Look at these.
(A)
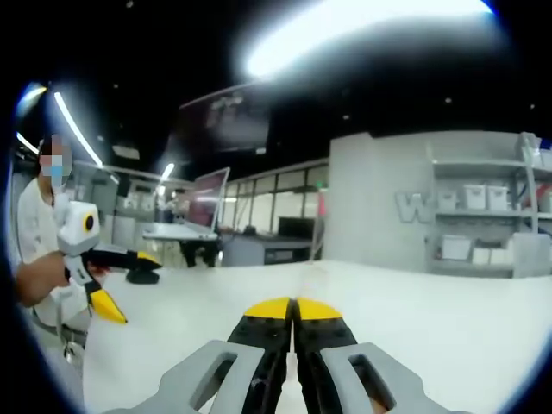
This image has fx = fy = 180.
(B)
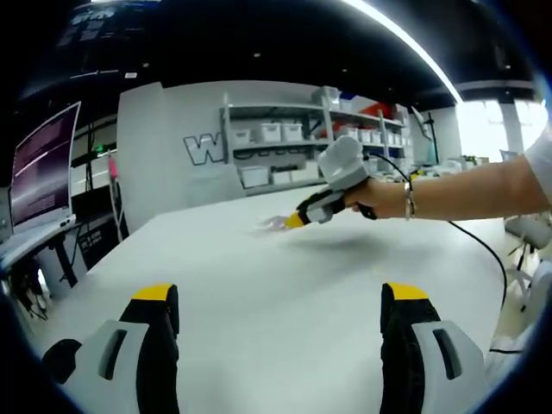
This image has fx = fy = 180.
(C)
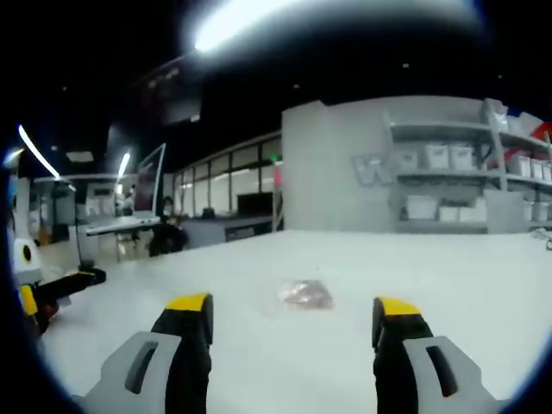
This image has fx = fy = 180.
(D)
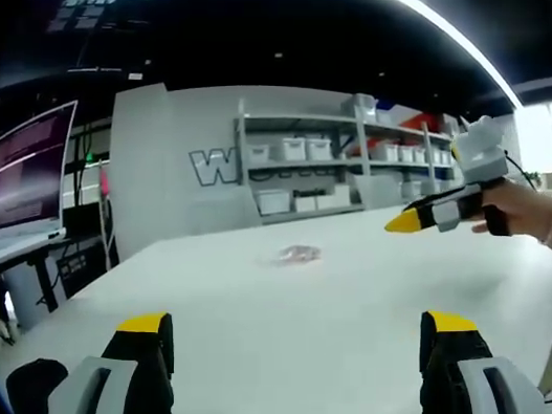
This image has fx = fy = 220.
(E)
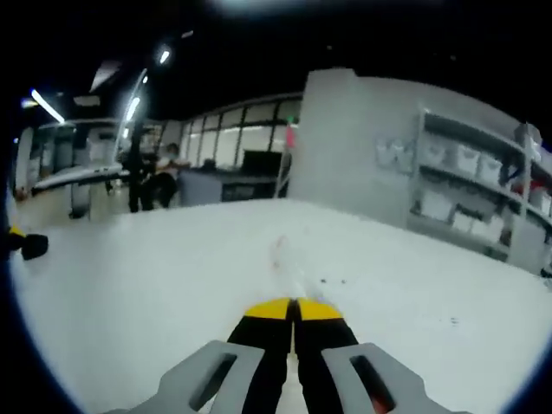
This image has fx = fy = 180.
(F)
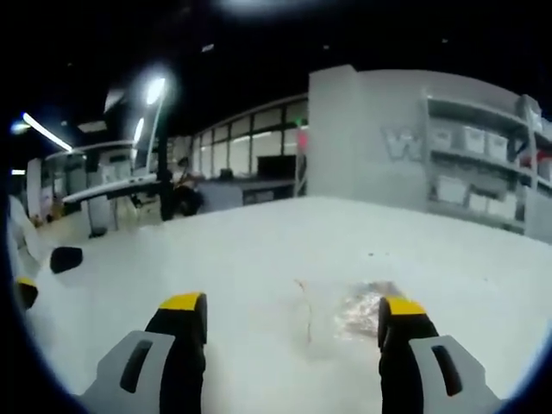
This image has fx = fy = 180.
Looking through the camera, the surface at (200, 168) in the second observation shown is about 2.58 metres away.
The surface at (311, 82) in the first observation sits 2.02 metres from the camera.
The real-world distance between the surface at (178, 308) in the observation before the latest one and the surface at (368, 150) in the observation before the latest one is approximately 2.62 metres.
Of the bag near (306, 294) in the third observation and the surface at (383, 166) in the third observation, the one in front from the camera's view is the bag near (306, 294) in the third observation.
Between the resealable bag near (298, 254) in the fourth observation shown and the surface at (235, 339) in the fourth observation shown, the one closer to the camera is the surface at (235, 339) in the fourth observation shown.
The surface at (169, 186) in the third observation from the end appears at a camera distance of 2.60 metres.
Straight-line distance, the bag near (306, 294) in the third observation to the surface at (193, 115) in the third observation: 0.58 metres.
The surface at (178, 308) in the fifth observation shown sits 0.17 metres from the camera.
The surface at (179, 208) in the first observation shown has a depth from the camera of 4.10 metres.
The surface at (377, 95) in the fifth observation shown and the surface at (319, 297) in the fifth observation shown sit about 2.84 metres from each other.
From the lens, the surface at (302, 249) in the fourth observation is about 0.49 metres away.
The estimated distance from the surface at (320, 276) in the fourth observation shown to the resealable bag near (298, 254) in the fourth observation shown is 0.12 metres.
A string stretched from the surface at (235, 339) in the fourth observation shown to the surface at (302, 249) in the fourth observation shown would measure 0.31 metres.
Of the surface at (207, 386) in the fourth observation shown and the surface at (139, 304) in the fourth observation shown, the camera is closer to the surface at (207, 386) in the fourth observation shown.
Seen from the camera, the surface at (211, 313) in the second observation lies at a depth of 0.17 metres.
